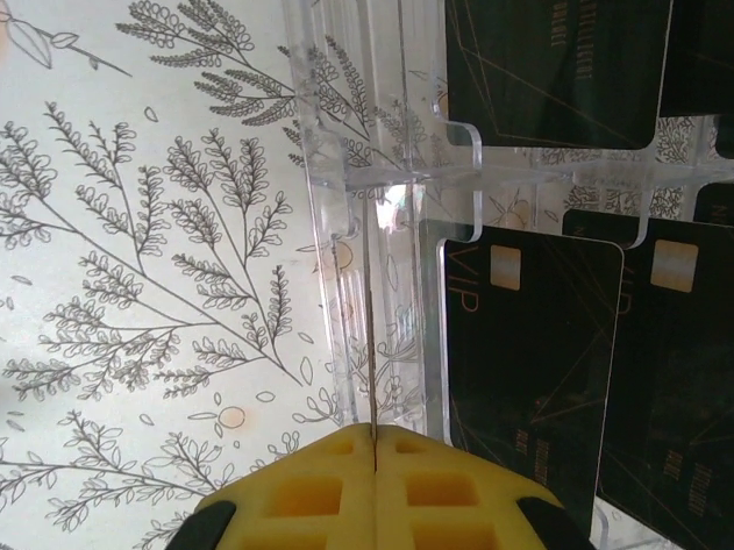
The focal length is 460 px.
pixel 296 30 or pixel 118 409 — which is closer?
pixel 296 30

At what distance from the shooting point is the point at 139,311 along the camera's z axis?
0.14 metres

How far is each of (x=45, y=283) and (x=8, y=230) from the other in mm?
17

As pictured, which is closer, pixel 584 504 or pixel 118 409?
pixel 584 504

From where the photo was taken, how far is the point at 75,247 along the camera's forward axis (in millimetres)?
130

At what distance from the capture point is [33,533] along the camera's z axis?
155 mm

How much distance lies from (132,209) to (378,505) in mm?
111

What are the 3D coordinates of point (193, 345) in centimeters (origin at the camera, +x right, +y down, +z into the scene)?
(-5.7, 2.3, 14.9)

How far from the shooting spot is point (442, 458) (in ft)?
0.25

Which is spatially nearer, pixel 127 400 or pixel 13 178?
pixel 13 178

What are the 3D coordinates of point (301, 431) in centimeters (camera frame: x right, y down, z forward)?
(-2.5, 5.9, 17.1)

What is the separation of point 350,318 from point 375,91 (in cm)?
7.6

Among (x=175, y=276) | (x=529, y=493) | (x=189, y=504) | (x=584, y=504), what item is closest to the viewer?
(x=529, y=493)

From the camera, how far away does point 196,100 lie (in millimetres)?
127

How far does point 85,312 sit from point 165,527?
0.292 ft

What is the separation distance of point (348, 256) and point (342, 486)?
0.09 m

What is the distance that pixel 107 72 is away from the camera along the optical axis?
0.12 metres

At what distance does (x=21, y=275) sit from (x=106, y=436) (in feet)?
0.20

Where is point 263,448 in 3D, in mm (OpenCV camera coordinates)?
(-39, 64, 169)

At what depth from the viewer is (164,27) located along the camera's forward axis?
0.12 m

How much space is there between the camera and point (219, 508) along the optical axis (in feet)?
0.20

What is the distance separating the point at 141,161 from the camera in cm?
12.8

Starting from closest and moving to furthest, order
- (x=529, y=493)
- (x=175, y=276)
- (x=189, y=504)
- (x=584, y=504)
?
1. (x=529, y=493)
2. (x=584, y=504)
3. (x=175, y=276)
4. (x=189, y=504)
